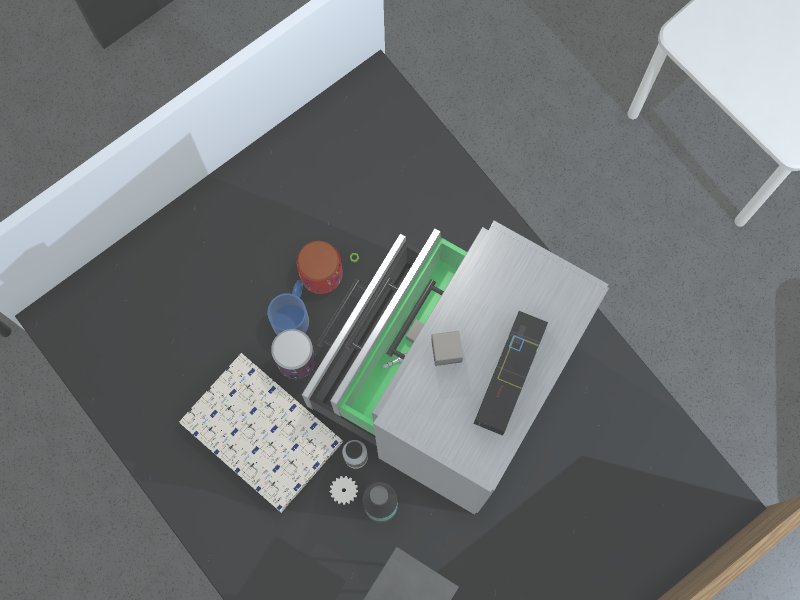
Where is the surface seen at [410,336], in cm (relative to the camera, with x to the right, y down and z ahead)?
(1.8, 6.3, 230.5)

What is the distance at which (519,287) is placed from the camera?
2.048 meters

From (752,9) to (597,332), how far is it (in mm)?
917

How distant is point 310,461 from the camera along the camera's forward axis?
2420 millimetres

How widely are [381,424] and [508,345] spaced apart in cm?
22.4

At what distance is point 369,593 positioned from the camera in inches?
88.97

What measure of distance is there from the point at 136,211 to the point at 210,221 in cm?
14.6

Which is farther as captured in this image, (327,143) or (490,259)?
(327,143)

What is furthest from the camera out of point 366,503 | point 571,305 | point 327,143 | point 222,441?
point 327,143

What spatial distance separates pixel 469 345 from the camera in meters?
2.027

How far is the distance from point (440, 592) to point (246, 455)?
44.0cm

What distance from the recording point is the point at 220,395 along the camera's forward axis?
8.031 feet

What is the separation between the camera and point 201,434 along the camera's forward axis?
2431 mm

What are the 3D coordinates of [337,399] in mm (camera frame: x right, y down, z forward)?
(-102, 162, 2172)

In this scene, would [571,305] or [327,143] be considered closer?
[571,305]

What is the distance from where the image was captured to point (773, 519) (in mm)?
2231

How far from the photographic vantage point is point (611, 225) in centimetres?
329.7

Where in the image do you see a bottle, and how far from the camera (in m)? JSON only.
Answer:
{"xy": [380, 502], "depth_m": 2.199}

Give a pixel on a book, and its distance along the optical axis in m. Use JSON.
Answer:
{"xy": [261, 432], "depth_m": 2.432}
